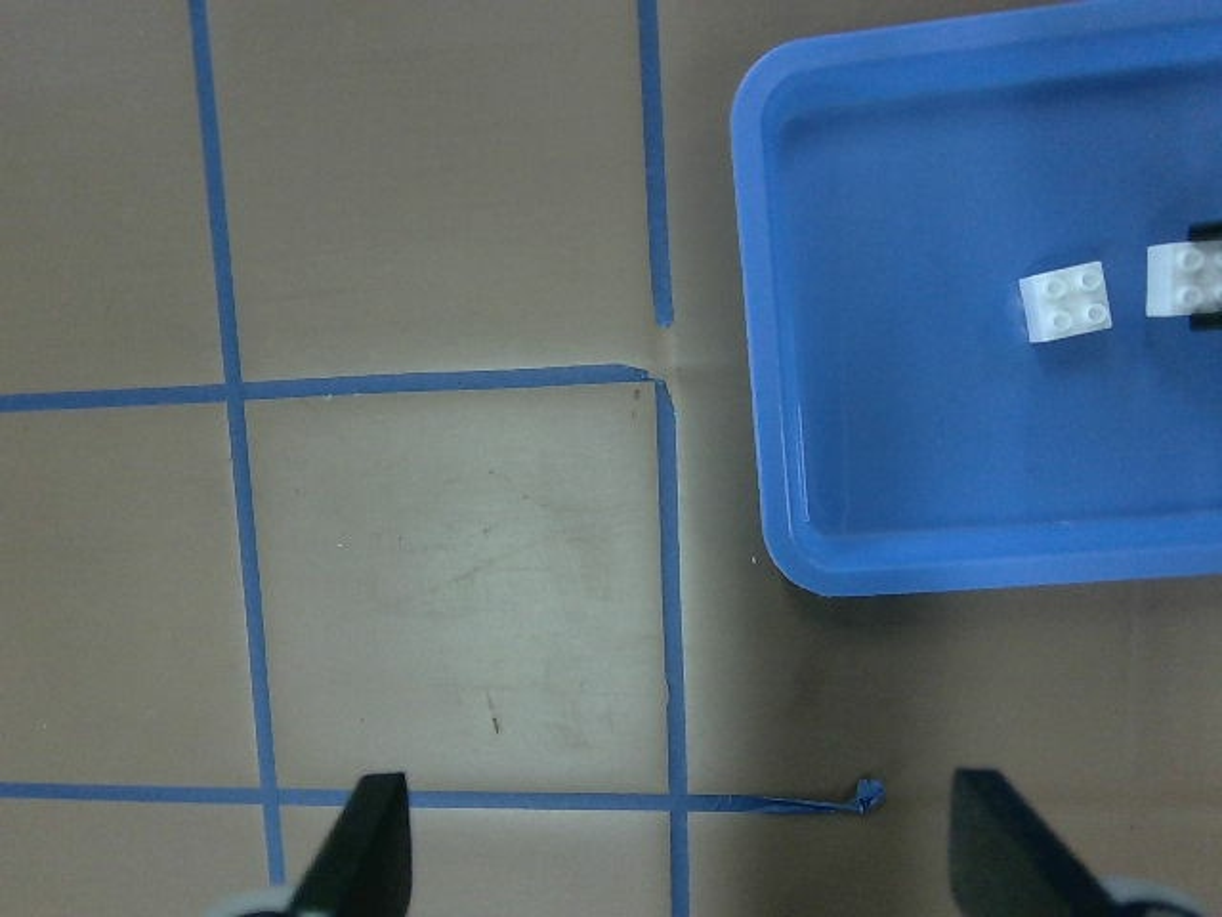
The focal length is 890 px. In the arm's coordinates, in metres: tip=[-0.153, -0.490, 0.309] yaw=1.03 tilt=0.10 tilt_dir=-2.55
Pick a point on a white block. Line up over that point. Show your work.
White block: at (1062, 300)
Going straight down, the gripper lands at: (697, 526)
Offset right in the image ~ 0.174 m
Offset up in the image ~ 0.113 m
Image right, in the arm's axes = (cos(yaw), sin(yaw)) = (cos(1.03), sin(1.03)) = (0.515, 0.857)
Image up, in the arm's axes = (-sin(yaw), cos(yaw)) = (-0.857, 0.515)
Move = offset right * image right + offset up * image up = 0.174 * (0.515, 0.857) + 0.113 * (-0.857, 0.515) = (-0.007, 0.207) m
New position = tip + move = (-0.153, -0.490) + (-0.007, 0.207) = (-0.160, -0.283) m
Distance to move = sqrt((-0.007)**2 + 0.207**2) = 0.207 m
Lined up before the move (within 0.02 m)? 0.207 >= 0.02, so no
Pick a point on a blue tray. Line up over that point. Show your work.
Blue tray: at (930, 163)
Going straight down, the gripper lands at: (697, 526)
Offset right in the image ~ 0.116 m
Offset up in the image ~ 0.183 m
Image right, in the arm's axes = (cos(yaw), sin(yaw)) = (cos(1.03), sin(1.03)) = (0.515, 0.857)
Image up, in the arm's axes = (-sin(yaw), cos(yaw)) = (-0.857, 0.515)
Move = offset right * image right + offset up * image up = 0.116 * (0.515, 0.857) + 0.183 * (-0.857, 0.515) = (-0.097, 0.194) m
New position = tip + move = (-0.153, -0.490) + (-0.097, 0.194) = (-0.250, -0.296) m
Distance to move = sqrt((-0.097)**2 + 0.194**2) = 0.217 m
Lined up before the move (within 0.02 m)? 0.217 >= 0.02, so no
